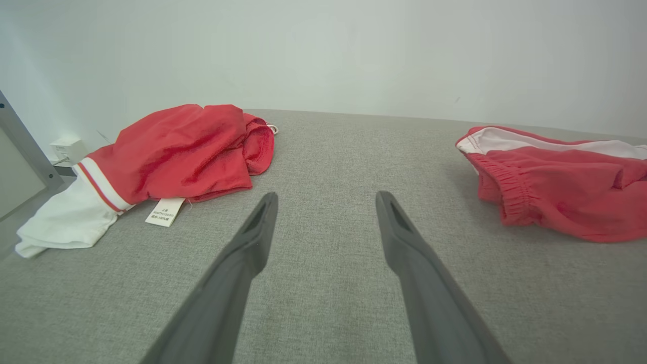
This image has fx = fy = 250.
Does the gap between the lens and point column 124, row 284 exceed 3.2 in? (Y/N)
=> Y
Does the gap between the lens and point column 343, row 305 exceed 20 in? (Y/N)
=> N
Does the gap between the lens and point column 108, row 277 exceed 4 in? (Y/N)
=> Y
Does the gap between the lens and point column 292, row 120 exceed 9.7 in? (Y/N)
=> Y
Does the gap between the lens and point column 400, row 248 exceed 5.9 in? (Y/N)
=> N
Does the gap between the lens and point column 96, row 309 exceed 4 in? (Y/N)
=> Y
